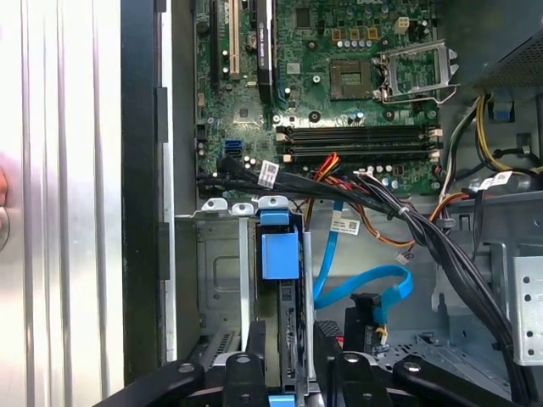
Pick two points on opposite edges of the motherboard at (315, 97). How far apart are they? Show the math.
True size ~ 23.6 cm
Edges: (196, 97), (433, 97)
Apparent size = 433 - 196 = 237 px
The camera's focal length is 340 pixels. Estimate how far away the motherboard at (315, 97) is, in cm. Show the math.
Depth = focal length * true size / apparent size = 340 * 23.6 / 237 = 33.9 cm
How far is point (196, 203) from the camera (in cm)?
34.4
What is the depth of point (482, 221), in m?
0.260
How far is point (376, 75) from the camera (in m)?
0.341
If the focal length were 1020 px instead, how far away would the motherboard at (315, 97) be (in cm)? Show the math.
Depth = focal length * true size / apparent size = 1020 * 23.6 / 237 = 101.6 cm
